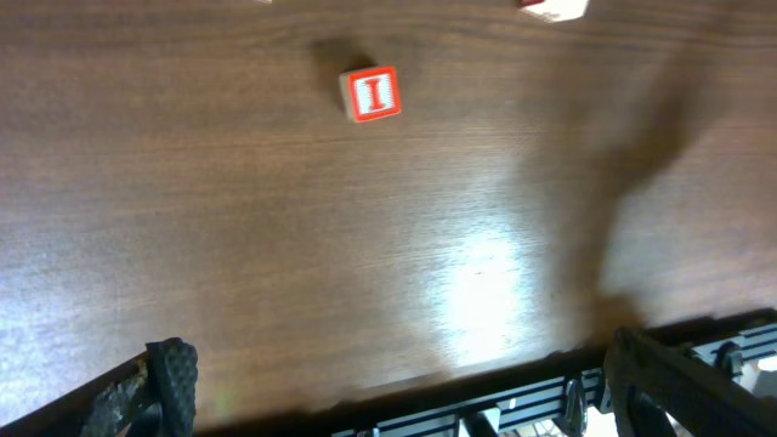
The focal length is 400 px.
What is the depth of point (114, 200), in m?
0.254
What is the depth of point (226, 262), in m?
0.289
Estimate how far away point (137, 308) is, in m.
0.282
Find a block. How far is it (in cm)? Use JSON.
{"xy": [368, 85], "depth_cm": 24.4}
